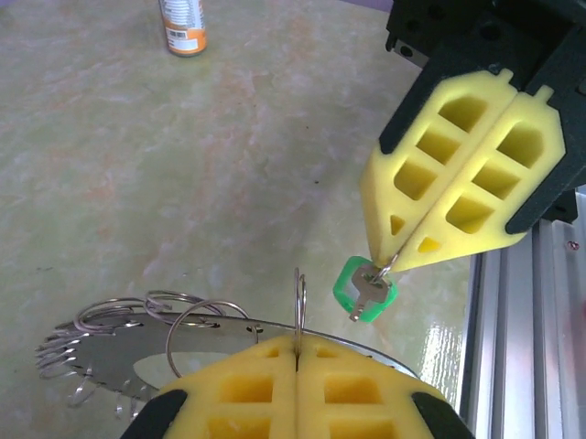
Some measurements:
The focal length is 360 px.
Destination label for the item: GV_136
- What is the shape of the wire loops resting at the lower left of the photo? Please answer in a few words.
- Round, like rings
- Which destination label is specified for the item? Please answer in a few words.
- GV_136
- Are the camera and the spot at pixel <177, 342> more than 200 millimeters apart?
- No
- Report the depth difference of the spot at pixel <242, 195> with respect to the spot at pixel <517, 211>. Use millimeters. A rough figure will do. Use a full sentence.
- The spot at pixel <242, 195> sits deeper in the scene than the spot at pixel <517, 211>, by 250 millimeters.
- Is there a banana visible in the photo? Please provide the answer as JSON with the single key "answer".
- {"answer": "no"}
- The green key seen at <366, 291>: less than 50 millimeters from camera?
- No
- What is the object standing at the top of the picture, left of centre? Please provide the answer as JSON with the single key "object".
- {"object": "white and orange cylindrical container"}
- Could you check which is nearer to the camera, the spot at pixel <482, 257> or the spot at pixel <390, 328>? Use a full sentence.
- Comparing the spot at pixel <482, 257> and the spot at pixel <390, 328>, the smaller distance from the camera belongs to the spot at pixel <390, 328>.
